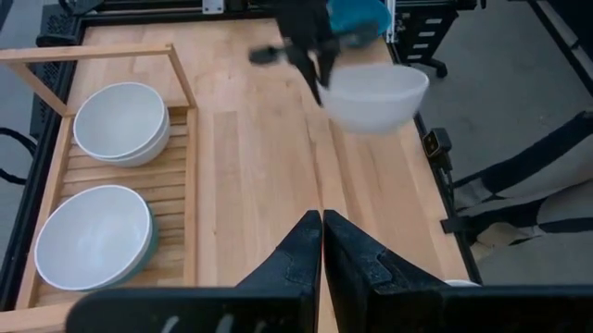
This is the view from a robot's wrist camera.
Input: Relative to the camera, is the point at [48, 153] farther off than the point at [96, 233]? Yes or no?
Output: Yes
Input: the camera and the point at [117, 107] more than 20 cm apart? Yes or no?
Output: Yes
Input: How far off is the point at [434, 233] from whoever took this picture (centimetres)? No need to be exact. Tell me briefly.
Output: The depth of the point at [434, 233] is 54 cm.
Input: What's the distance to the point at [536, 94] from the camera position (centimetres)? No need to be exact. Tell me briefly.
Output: The point at [536, 94] has a depth from the camera of 184 cm.
